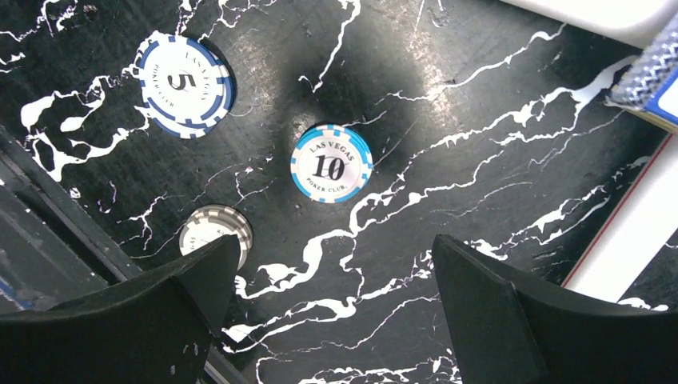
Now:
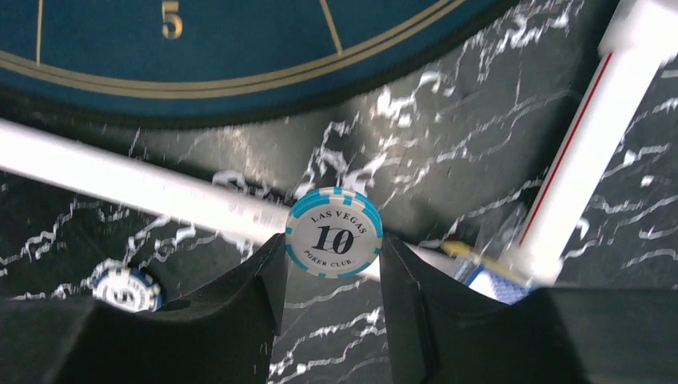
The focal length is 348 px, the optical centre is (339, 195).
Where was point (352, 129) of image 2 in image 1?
out of view
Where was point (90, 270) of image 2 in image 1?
[133, 51]
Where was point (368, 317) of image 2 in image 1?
[517, 115]
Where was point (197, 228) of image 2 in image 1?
out of view
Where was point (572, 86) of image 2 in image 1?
out of view
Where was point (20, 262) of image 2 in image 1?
[38, 40]
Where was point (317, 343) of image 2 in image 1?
[439, 159]
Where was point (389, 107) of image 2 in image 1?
out of view
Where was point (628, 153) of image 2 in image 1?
out of view
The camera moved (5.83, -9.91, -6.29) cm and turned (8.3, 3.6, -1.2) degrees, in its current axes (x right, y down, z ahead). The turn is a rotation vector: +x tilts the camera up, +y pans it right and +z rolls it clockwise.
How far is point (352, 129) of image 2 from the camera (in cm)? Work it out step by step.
In image 1: out of view, so can't triangulate
Depth ~ 20.8 cm
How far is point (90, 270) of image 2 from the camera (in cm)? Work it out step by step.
In image 1: (133, 51)
Lens distortion: small
Without the rotation = (133, 51) rotated by (-8.3, -3.6, 1.2) degrees = (116, 98)
Parallax in y = 98 - 270 = -172 px
Pixels from centre = 98 - 195 = -97 px
Depth = (focal length * move down - pixels from centre * move ahead) / parallax = (348 * (-9.91) - (-97) * (-6.29)) / (-172) = (-3448.68 - 610.13) / (-172) = -4058.81 / (-172) = 23.6 cm
